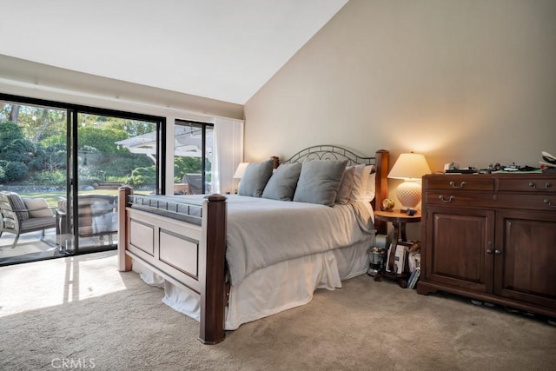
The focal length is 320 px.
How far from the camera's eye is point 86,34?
320 centimetres

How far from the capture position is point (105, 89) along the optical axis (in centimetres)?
386

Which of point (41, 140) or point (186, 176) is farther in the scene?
point (186, 176)

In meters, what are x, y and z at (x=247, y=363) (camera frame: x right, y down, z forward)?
(-0.16, 0.93, 1.65)

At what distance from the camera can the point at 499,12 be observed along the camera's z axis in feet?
8.72

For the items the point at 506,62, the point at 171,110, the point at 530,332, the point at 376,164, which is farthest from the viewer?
the point at 171,110

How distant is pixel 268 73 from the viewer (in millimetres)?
4648

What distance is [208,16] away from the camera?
341 cm

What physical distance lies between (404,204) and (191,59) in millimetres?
3047

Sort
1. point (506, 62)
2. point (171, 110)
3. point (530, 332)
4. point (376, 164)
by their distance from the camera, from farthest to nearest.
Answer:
point (171, 110) > point (376, 164) > point (506, 62) > point (530, 332)

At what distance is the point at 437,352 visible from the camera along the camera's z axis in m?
1.76

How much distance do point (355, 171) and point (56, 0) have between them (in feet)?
10.4

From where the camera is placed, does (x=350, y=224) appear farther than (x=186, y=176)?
No

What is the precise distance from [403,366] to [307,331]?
584 mm

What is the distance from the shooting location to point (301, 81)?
4309 mm

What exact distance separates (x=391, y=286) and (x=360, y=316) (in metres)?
0.79

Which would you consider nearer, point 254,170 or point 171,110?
point 254,170

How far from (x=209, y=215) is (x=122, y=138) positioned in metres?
3.01

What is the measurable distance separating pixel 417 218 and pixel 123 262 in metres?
2.83

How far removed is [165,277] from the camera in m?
2.37

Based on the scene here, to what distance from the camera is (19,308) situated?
2.27 metres

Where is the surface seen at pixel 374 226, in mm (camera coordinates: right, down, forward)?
(1026, 432, 3348)

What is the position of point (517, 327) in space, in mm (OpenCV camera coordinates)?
(1574, 931, 2078)
